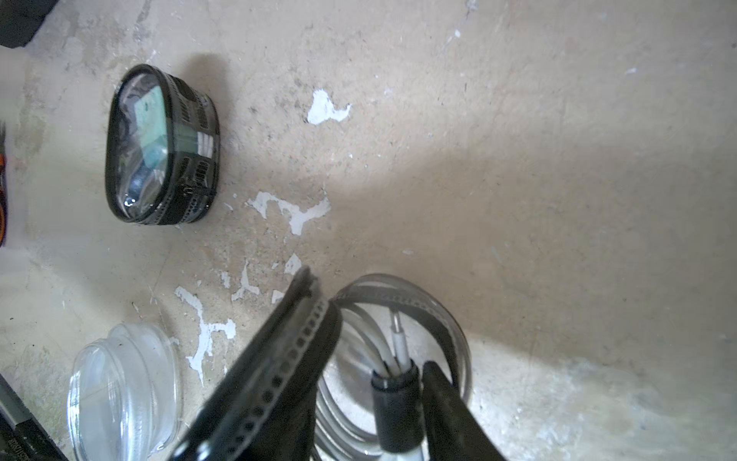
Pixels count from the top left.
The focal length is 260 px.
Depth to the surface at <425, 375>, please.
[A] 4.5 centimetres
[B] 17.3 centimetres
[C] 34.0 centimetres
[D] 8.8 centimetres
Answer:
D
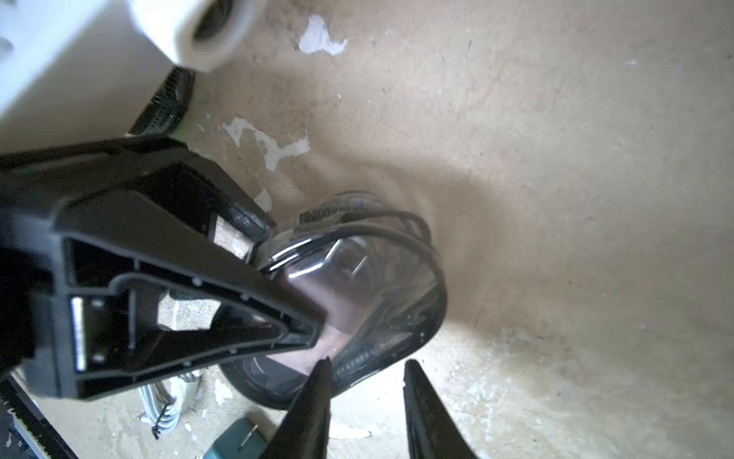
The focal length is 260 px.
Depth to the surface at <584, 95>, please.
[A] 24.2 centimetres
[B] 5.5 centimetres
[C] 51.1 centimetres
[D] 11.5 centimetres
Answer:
D
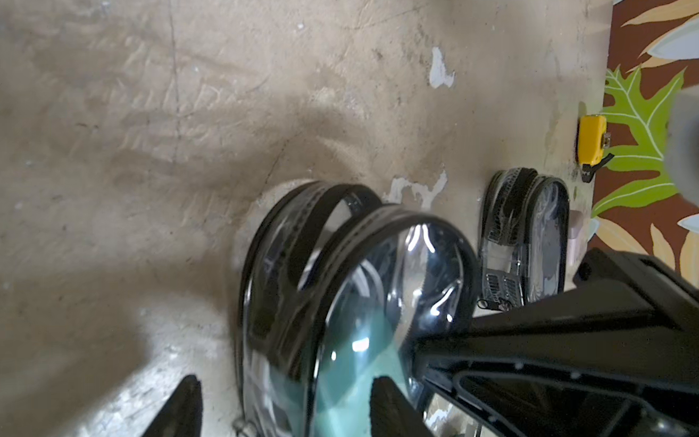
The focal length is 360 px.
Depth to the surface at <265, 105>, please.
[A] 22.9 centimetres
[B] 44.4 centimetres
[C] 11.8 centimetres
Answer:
C
